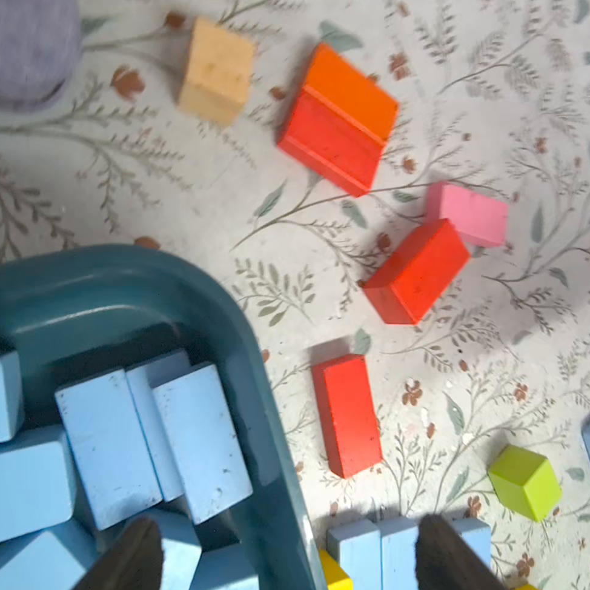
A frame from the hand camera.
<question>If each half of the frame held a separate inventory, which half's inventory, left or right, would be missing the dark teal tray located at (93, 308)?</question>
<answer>Right</answer>
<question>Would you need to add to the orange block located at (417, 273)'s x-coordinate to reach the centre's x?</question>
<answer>No</answer>
